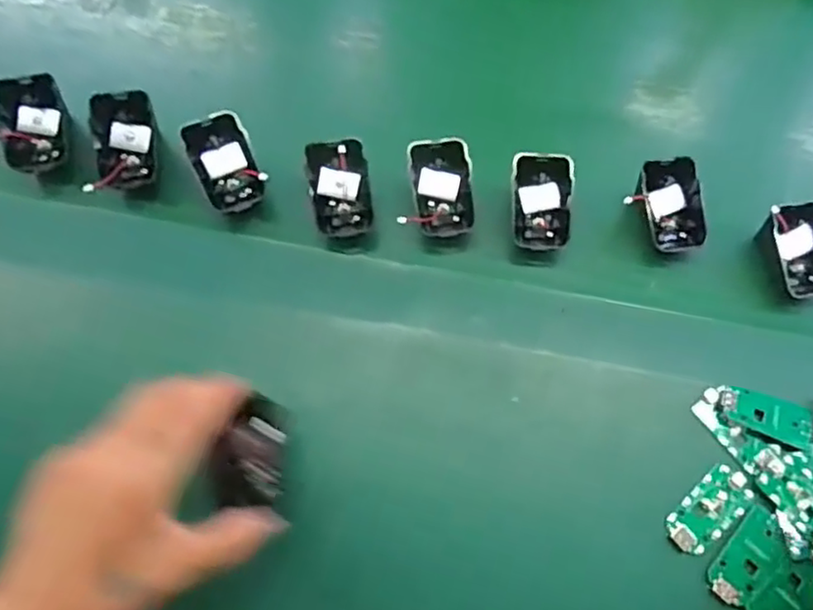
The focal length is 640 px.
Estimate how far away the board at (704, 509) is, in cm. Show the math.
Endpoints: (744, 474), (676, 549)
Actual span ≈ 6.5 cm
Span in the image = √((744 - 676)² + (549 - 474)²) = 101 px
Depth = focal length × actual span / span in the image = 640 × 6.5 / 101 = 41.2 cm
